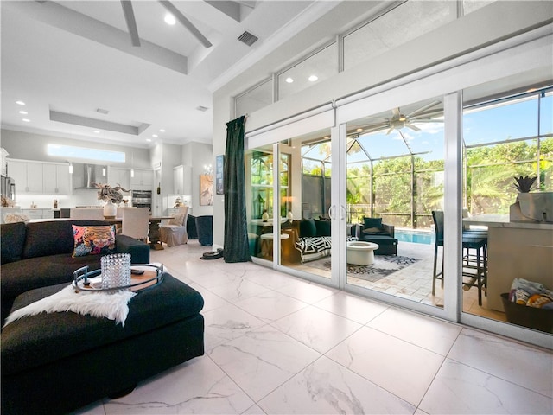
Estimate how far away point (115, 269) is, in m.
1.593
